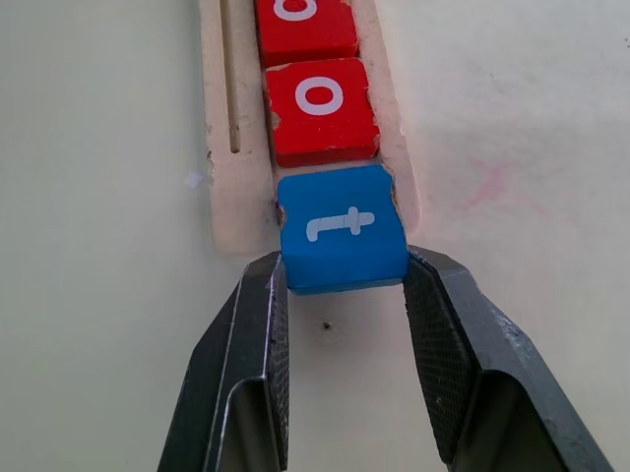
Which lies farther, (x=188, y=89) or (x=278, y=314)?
(x=188, y=89)

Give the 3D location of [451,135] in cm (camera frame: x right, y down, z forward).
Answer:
(4.5, -3.2, 12.4)

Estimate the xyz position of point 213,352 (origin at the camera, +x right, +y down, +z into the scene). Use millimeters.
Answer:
(-16, 19, 64)

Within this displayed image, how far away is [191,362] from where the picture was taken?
6.3 cm

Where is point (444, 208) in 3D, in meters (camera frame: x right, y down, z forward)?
(0.040, -0.008, 0.117)

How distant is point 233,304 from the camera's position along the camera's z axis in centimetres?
7.2

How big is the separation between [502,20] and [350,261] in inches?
4.37

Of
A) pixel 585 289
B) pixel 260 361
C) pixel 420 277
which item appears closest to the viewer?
pixel 260 361

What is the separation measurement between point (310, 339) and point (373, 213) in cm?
3.7

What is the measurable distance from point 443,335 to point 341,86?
79 mm

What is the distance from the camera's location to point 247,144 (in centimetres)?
11.6

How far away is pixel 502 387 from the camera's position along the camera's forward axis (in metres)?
0.058

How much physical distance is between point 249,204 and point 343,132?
34 millimetres

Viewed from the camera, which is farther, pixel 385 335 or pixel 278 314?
pixel 385 335

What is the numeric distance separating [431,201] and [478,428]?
0.229 feet

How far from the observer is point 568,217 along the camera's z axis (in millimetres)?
117

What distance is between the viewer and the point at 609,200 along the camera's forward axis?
0.119m

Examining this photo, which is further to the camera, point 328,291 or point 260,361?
point 328,291

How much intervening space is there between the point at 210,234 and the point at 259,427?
63 millimetres

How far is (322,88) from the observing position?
0.115 m

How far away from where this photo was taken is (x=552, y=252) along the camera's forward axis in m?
0.114

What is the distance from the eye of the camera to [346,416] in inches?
3.52

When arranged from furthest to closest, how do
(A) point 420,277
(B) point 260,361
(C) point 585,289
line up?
(C) point 585,289
(A) point 420,277
(B) point 260,361
